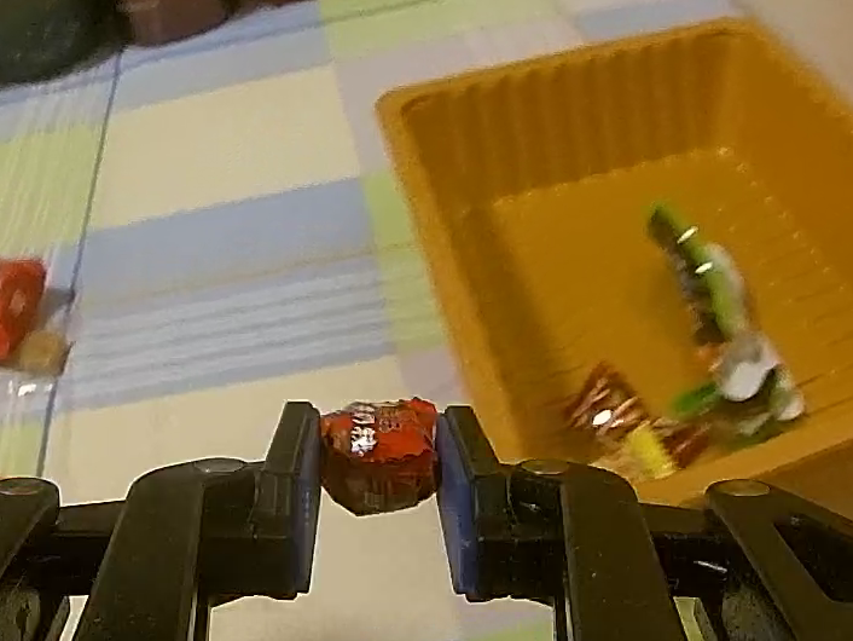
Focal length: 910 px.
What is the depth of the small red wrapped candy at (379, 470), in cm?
13.8
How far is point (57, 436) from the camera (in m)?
0.397
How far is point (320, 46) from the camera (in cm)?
65.8
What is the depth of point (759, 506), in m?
0.083
